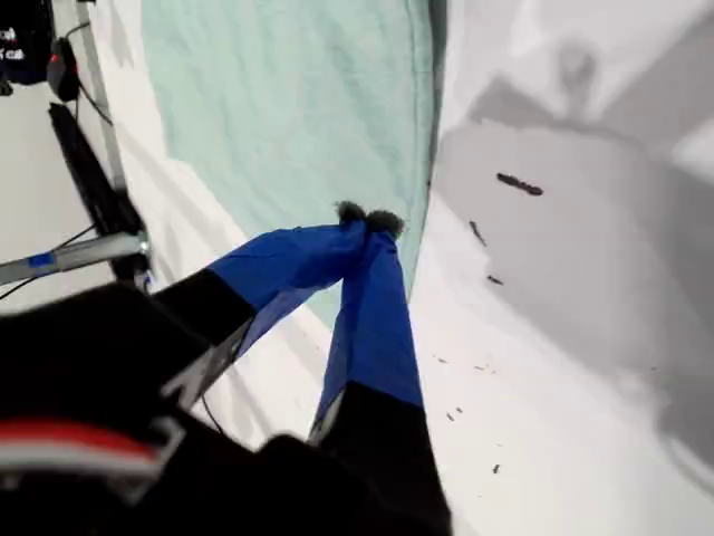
### What is the distance between the camera and the spot at pixel (619, 250)?
A. 29.2 centimeters
B. 12.3 centimeters
C. 19.0 centimeters
D. 8.0 centimeters
B.

### How far into the scene is the spot at pixel (620, 249), counting from the camera?
A. 12.3 centimeters
B. 25.2 centimeters
A.

